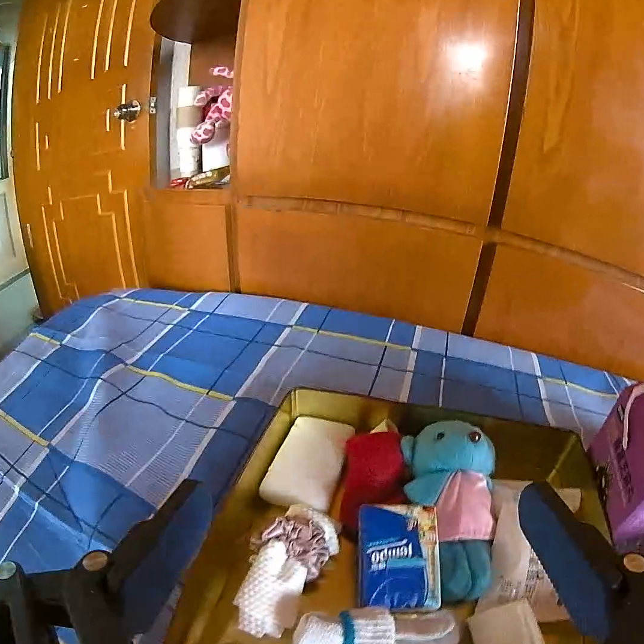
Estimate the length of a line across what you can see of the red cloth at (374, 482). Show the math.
Real size ≈ 4.6 cm
Edge pixels: (344, 482), (402, 483)
Size in pixels = √((402 - 344)² + (483 - 482)²) = 58 px
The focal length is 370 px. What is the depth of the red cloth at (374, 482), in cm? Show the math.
Depth = focal length · real size / size in pixels = 370 · 4.6 / 58 = 29.3 cm
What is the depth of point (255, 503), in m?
0.270
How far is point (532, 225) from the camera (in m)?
0.429
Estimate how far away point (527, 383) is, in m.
0.446
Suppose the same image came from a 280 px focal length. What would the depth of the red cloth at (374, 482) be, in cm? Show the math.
Depth = focal length · real size / size in pixels = 280 · 4.6 / 58 = 22.2 cm
